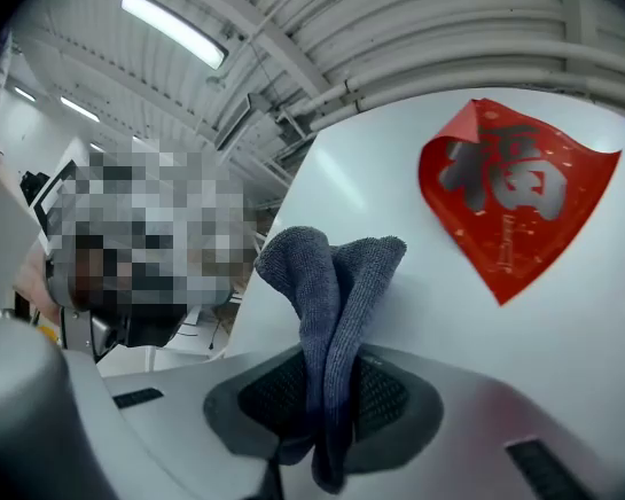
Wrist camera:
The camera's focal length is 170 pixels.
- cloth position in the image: x=333, y=294
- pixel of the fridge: fridge not visible
